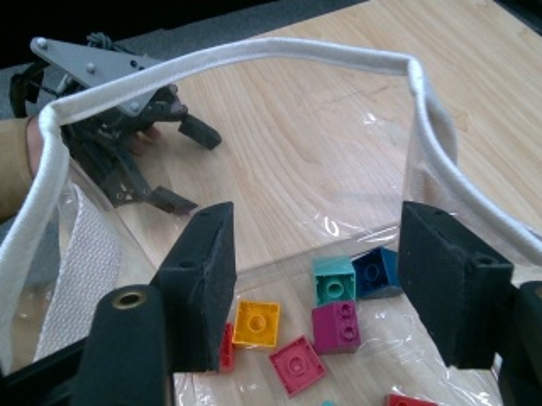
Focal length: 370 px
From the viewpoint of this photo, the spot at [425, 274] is 0.087 m away.
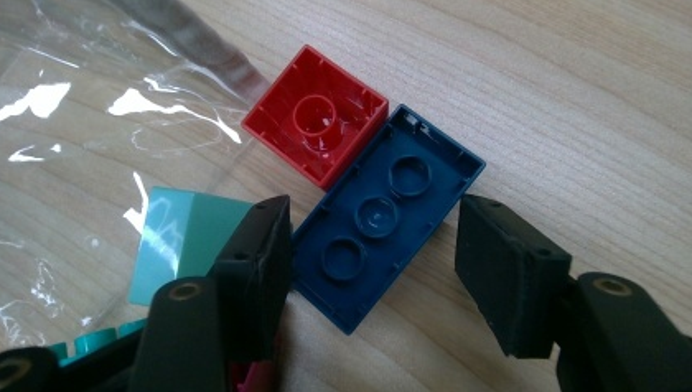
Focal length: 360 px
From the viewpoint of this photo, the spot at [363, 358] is 0.113 m away.
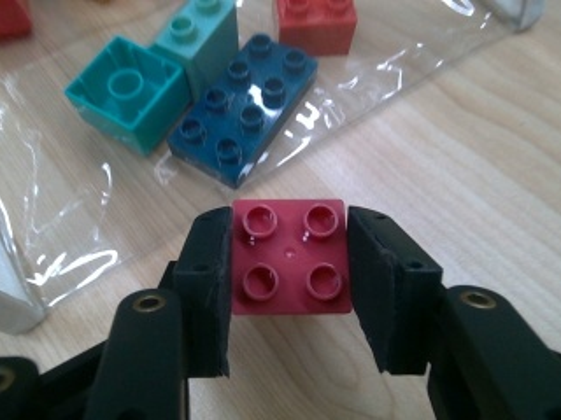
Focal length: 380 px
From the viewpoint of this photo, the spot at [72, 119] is 0.154 m away.
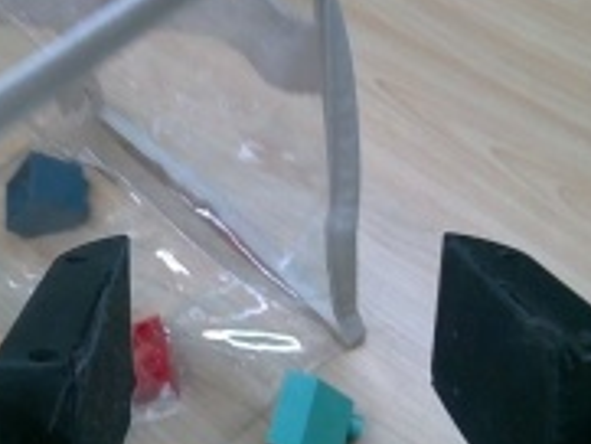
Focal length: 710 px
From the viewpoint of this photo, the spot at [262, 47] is 0.213 m away.
